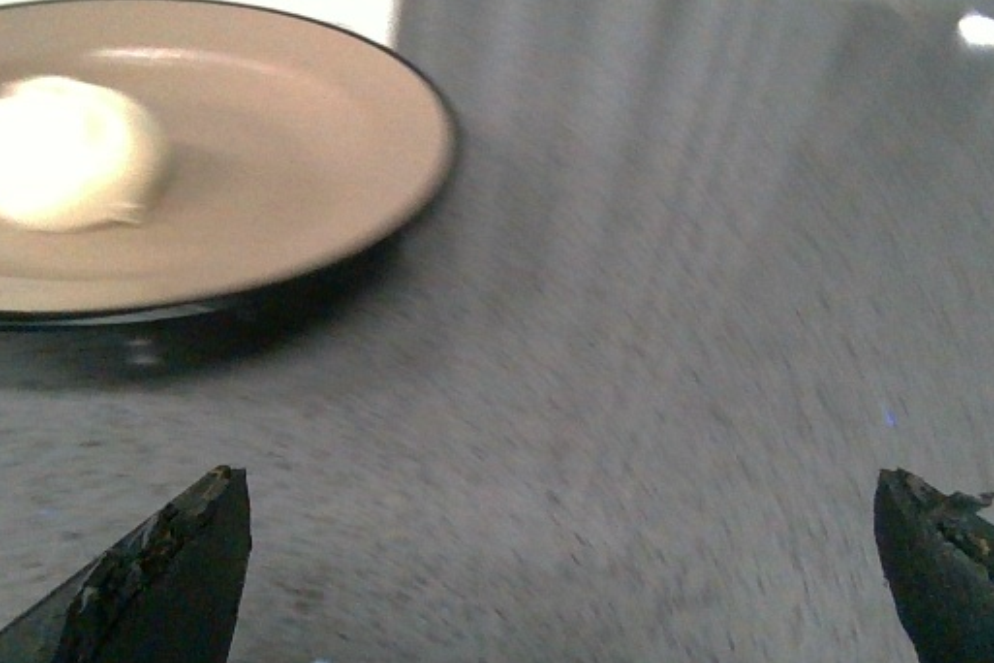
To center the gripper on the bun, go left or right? left
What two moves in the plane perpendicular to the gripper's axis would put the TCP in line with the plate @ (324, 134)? 7.1 cm left, 2.1 cm down
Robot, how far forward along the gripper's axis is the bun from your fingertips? around 14.5 cm
